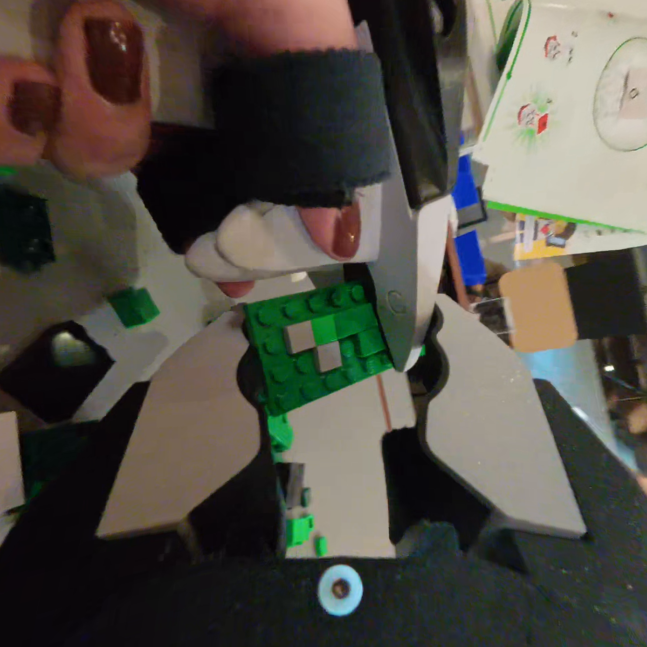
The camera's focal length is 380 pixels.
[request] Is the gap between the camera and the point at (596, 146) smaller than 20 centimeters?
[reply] Nope.
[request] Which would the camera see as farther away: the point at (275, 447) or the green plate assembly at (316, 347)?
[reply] The point at (275, 447).
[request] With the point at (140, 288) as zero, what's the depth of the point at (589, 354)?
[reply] 314.8 centimeters.
